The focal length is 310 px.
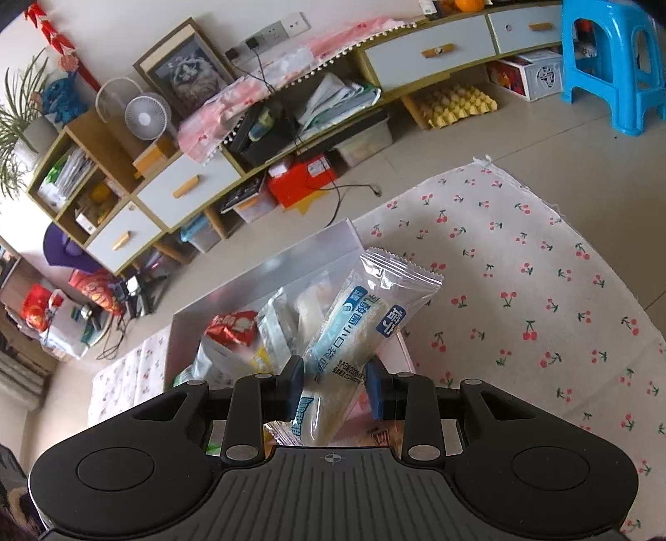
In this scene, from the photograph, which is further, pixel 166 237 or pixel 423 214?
pixel 166 237

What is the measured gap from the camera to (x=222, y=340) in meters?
0.323

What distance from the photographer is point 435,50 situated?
732 millimetres

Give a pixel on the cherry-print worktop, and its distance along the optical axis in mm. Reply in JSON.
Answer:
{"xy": [540, 291], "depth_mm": 210}

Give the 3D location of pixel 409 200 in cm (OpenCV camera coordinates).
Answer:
(8.7, -10.0, 34.5)

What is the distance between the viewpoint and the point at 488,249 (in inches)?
10.14

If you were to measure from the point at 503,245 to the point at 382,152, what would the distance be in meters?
0.885

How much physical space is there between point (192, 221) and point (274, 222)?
0.345 m

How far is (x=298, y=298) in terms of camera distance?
0.304m

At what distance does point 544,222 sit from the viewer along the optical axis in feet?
0.772

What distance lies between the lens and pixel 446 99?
38.82 inches

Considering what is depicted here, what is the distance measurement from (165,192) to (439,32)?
3.469 feet

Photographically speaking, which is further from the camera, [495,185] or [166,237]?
[166,237]

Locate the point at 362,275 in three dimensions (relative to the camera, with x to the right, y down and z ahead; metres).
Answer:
(0.012, -0.005, 0.137)

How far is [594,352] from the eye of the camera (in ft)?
0.531

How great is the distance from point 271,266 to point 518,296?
250mm

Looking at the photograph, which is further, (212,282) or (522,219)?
(212,282)

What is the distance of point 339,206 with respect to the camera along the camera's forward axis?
0.952 meters
